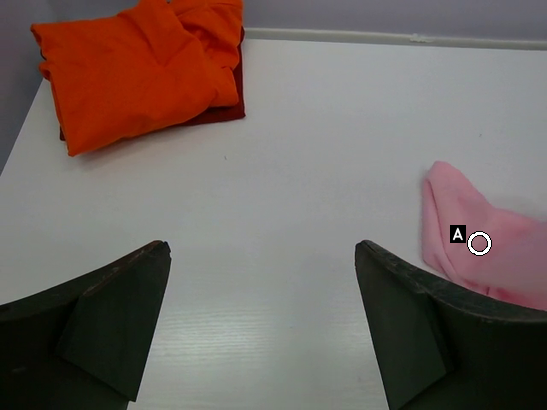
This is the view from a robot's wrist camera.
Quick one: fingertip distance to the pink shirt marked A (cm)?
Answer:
roughly 34.8 centimeters
